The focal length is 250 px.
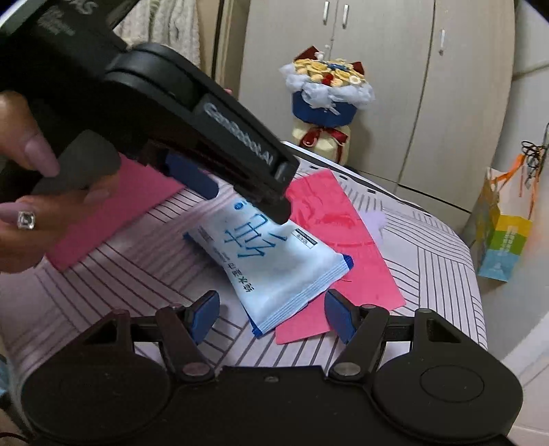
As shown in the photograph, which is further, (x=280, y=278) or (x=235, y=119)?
(x=280, y=278)

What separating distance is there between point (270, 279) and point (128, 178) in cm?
16.4

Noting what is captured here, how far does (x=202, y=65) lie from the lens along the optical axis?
1.020 m

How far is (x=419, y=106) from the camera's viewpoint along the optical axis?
0.711 metres

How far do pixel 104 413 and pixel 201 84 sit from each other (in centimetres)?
9.4

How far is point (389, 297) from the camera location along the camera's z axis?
0.155 metres

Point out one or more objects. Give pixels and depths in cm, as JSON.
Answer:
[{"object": "paper-flower bouquet", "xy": [326, 91], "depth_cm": 58.7}, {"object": "knitted cardigan", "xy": [164, 31], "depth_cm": 77.6}]

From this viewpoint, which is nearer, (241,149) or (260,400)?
(260,400)

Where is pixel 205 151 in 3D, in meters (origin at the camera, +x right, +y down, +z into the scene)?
(-0.025, -0.032, 0.090)

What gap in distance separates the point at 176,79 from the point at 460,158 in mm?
1025

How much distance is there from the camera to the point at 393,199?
1.304ft

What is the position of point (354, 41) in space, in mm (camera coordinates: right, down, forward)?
(299, -702, 676)

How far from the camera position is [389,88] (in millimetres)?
724

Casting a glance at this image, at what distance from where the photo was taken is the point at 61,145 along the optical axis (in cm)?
7.3

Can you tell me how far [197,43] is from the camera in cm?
88.5

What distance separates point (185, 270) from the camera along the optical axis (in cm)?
20.0

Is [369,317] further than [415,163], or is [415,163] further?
[415,163]

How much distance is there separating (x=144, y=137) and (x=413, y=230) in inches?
12.94
